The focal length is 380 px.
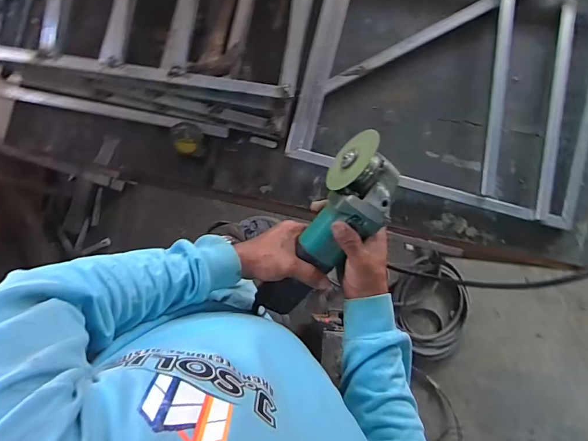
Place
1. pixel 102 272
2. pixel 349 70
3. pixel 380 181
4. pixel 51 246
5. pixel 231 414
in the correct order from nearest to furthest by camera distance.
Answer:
pixel 231 414
pixel 102 272
pixel 380 181
pixel 349 70
pixel 51 246

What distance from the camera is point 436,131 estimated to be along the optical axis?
0.769 meters

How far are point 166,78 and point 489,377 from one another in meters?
1.482

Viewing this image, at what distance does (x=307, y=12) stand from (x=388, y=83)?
211 mm

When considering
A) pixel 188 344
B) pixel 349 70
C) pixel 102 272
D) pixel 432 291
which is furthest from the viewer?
pixel 432 291

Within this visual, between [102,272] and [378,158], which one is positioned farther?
[378,158]

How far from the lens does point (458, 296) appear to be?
146.0 cm

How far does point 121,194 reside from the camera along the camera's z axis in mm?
1341

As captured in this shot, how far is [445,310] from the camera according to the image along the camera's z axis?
1.471m

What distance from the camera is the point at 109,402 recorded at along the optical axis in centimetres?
19.9

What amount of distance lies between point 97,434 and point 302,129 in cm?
61.3

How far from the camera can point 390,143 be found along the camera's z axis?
762 mm

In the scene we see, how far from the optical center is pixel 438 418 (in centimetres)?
147.5

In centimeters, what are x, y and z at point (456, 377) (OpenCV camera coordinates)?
(57.4, 55.8, 147.3)

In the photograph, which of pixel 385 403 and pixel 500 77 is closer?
pixel 385 403

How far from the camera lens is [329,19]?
727 millimetres

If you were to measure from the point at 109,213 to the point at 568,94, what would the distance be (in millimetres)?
1335

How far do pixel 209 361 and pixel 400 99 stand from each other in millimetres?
655

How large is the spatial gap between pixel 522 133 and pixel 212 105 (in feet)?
1.977

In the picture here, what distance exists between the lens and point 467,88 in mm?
767

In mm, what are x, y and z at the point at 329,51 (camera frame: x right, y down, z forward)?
(65, -324, 727)

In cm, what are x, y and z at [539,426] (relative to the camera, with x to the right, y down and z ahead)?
(84.7, 71.3, 147.2)

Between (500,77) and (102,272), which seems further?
(500,77)
